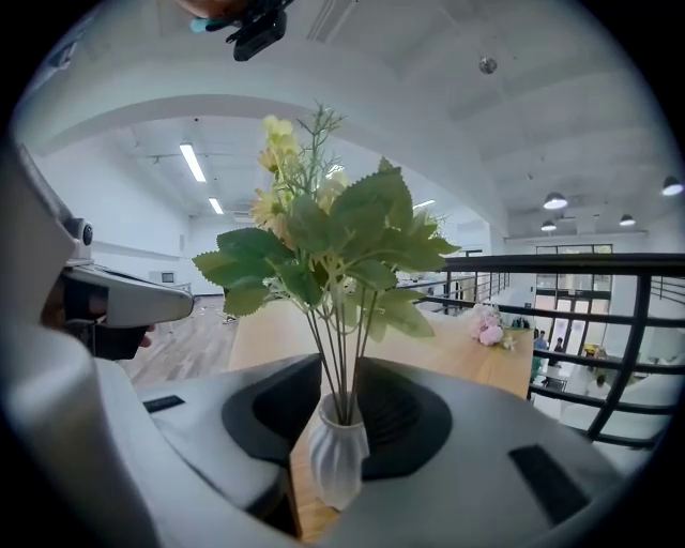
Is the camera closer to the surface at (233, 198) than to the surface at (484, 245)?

no

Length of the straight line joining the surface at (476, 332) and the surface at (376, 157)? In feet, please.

Close to 12.7 feet.

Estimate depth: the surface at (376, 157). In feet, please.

Close to 10.1 feet.

